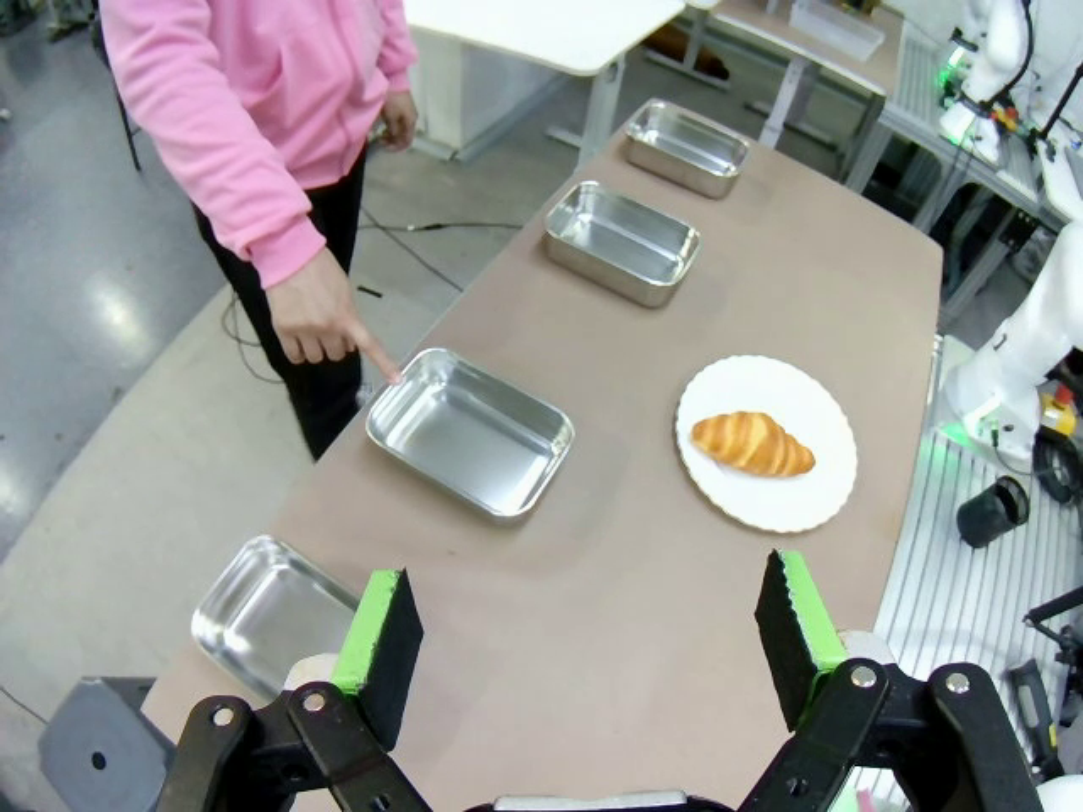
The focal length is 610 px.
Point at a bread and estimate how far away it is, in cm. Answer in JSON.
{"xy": [753, 444], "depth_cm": 62.2}
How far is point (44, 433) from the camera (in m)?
1.499
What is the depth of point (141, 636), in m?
1.282
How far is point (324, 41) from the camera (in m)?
0.595
